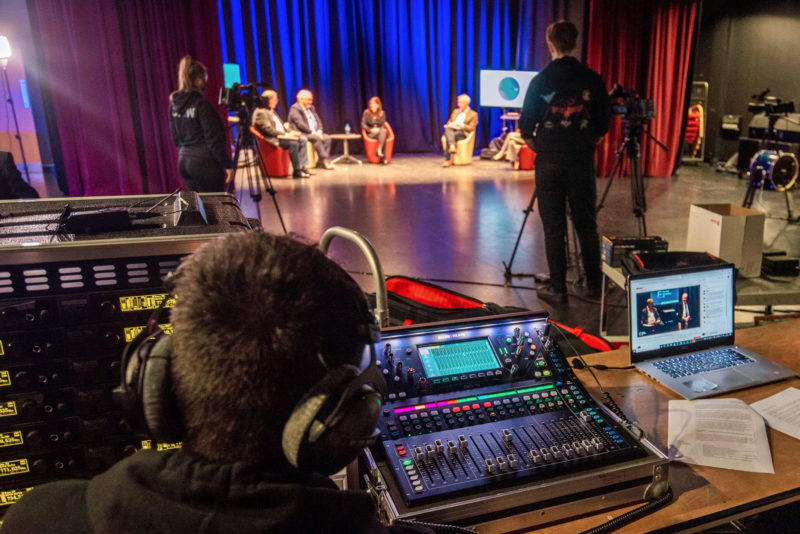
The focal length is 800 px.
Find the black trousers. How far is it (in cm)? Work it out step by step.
Pixel: (555, 215)
Edge pixels: (561, 158), (589, 288)
Span in the image = √((589 − 561)² + (288 − 158)²) = 133 px
Real span ≈ 79.1 cm
Distance = focal length × real span ÷ span in the image = 800 × 79.1 ÷ 133 = 475.8 cm
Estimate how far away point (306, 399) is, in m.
1.663
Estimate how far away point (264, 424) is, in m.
1.655
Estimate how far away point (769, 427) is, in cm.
241.6
